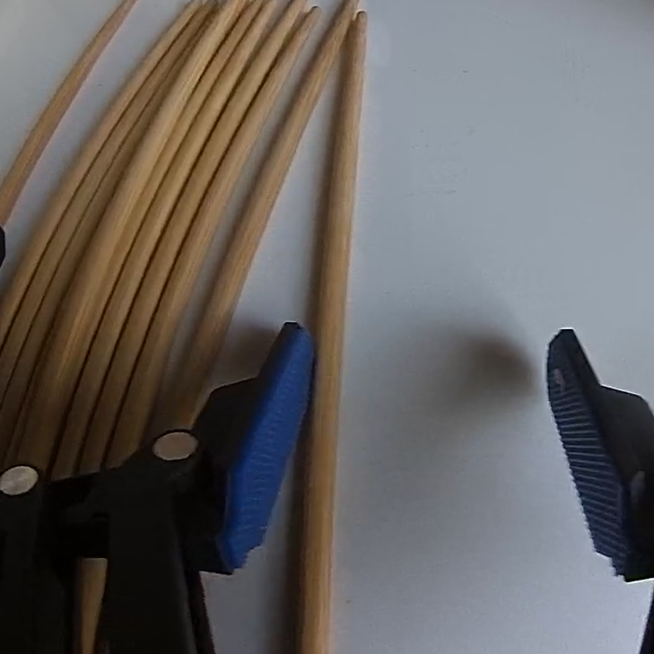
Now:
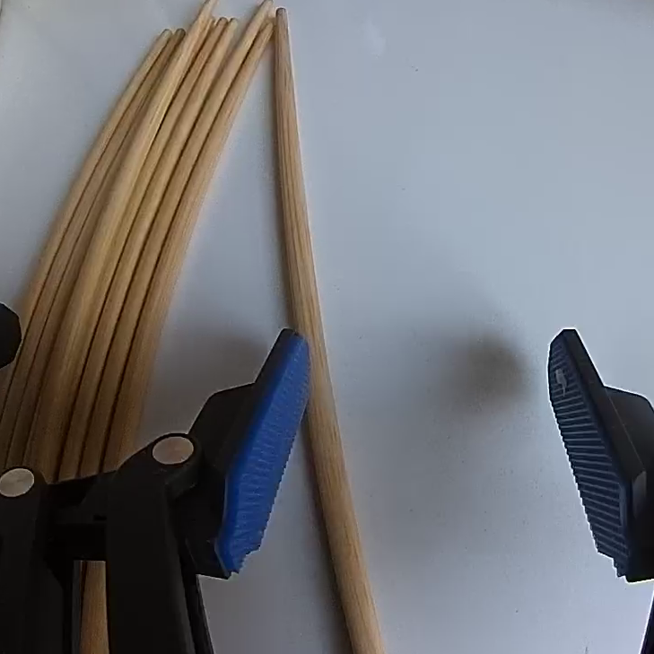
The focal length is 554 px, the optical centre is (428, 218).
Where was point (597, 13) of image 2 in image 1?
[639, 43]
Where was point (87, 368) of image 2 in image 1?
[91, 356]
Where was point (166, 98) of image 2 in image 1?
[200, 66]
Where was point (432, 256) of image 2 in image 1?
[487, 264]
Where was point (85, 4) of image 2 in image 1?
out of view
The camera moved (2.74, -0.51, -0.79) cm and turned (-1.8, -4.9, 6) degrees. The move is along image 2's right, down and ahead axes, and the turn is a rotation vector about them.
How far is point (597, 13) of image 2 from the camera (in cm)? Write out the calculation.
Same point in image 1: (639, 43)
Lens distortion: too large to triangulate
Depth ≈ 20.5 cm
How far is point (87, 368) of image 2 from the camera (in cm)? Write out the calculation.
Same point in image 1: (91, 356)
Lens distortion: too large to triangulate
Depth ≈ 12.9 cm
